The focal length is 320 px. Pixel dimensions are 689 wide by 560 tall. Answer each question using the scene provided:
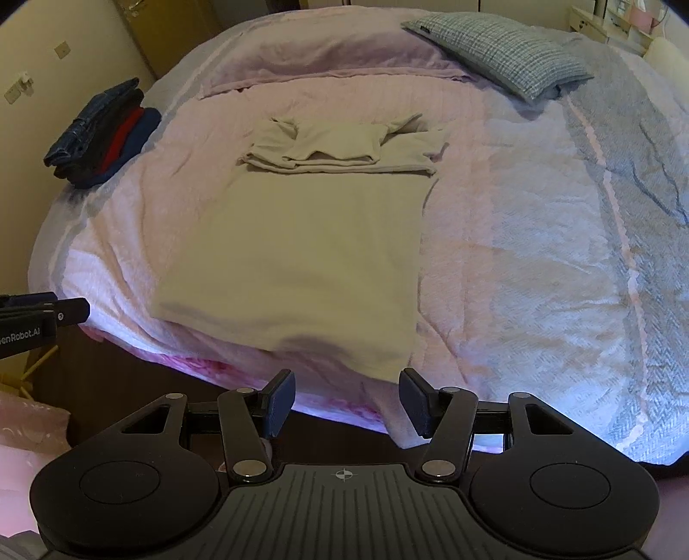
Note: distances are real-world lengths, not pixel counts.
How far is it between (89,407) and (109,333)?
0.811 meters

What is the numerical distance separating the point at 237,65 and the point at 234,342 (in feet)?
2.664

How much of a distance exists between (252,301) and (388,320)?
6.87 inches

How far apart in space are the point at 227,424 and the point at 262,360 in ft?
1.123

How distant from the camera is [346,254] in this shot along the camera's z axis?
0.429 meters

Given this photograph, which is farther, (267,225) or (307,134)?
(307,134)

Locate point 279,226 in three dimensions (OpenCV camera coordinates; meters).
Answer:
(-0.095, -0.108, 0.470)

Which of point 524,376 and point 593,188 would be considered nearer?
point 524,376

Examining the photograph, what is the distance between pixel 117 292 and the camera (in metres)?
0.470

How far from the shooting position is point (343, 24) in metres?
0.689

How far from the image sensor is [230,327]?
1.313 feet

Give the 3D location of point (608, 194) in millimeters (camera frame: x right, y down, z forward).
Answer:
(492, -193, 421)

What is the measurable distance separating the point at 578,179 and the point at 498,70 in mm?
322

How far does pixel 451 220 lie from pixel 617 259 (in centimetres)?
29.2

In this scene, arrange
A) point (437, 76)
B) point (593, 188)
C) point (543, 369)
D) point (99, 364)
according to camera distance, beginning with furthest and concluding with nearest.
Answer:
point (99, 364), point (437, 76), point (593, 188), point (543, 369)

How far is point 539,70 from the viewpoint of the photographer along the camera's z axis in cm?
48.1

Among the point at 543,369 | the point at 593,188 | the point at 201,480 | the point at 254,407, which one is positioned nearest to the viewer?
the point at 201,480

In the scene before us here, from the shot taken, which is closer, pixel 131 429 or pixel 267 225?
pixel 131 429

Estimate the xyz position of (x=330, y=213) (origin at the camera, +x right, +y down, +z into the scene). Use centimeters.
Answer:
(-1.8, -12.5, 46.7)

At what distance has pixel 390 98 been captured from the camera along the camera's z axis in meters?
0.619

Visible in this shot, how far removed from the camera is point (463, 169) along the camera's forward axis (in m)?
0.492

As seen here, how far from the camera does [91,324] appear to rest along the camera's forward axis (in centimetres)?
52.3

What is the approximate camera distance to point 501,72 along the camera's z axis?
0.527m
